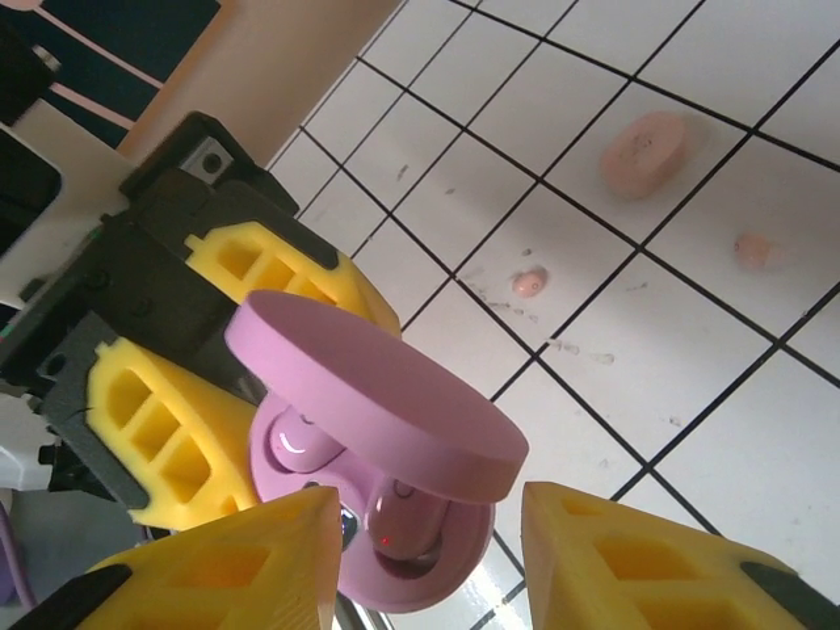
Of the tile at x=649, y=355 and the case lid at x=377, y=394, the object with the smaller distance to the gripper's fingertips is the case lid.
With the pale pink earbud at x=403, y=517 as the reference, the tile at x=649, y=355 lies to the right in the picture.
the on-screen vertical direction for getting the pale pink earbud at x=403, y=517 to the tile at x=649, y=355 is up
